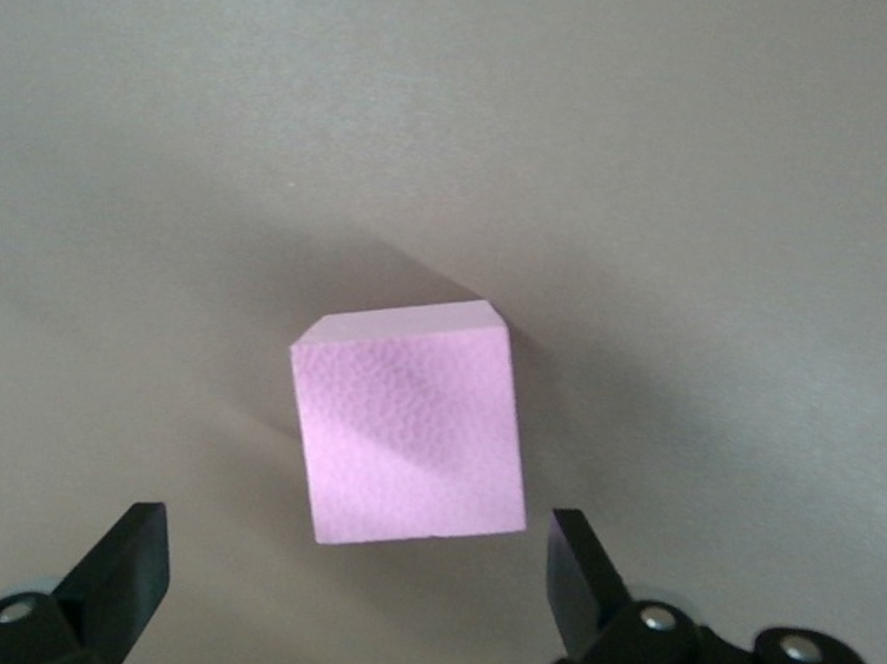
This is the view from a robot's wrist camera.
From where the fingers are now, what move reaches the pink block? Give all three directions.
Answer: 12 mm to the right, 29 mm up and 21 mm forward
